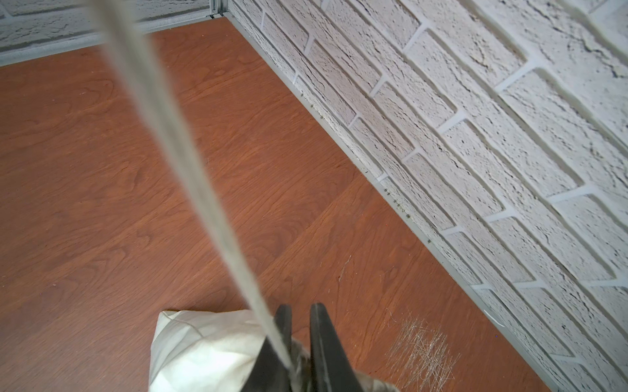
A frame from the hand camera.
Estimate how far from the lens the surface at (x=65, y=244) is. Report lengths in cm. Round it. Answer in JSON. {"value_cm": 30}
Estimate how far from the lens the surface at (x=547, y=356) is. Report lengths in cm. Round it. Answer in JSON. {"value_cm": 47}
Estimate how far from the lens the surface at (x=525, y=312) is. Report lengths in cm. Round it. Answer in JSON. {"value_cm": 46}
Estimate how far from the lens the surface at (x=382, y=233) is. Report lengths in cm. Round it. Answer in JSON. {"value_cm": 47}
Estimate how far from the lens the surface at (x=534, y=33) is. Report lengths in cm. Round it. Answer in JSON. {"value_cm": 27}
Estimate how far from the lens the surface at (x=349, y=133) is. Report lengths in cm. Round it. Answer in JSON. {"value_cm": 54}
